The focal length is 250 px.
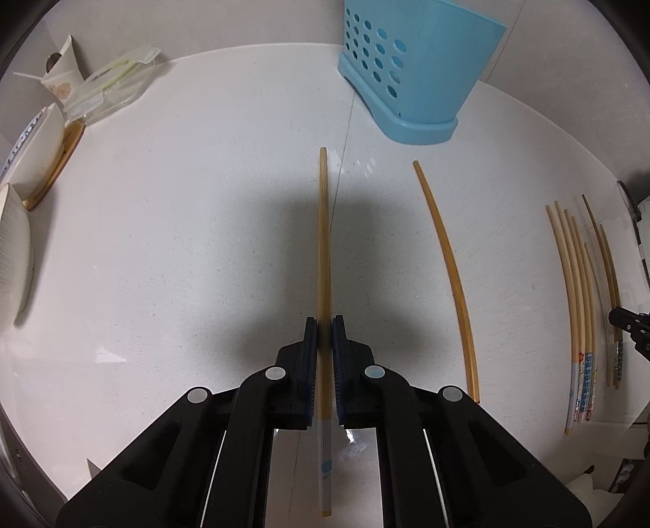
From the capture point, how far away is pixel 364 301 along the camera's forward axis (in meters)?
0.15

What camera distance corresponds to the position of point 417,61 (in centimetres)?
11.5

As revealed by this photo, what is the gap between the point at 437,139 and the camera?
185 millimetres

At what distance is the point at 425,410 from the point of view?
63 millimetres

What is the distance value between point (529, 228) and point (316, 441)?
0.797 feet

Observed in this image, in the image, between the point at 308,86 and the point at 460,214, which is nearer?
the point at 460,214

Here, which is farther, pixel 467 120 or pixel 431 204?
pixel 467 120

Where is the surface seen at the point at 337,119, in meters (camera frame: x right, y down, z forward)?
(0.014, -0.131, 0.195)

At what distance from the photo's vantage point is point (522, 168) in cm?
19.1

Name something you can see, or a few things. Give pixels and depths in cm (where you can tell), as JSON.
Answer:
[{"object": "amber chopstick", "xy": [323, 228], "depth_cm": 16.4}, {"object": "paper cup", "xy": [61, 77]}, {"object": "blue perforated utensil holder", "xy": [410, 77], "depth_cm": 13.1}, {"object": "clear lidded box", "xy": [106, 85]}]

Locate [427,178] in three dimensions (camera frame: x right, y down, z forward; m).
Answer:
(0.084, -0.070, 0.178)

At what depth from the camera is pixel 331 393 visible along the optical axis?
0.12 m

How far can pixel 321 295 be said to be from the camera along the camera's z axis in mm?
149

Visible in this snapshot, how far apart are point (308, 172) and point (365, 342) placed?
0.410 ft

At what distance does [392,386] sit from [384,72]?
0.21 meters

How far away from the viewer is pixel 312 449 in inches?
4.84

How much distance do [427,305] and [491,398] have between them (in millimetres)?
89

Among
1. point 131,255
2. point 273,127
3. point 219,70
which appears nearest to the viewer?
point 131,255
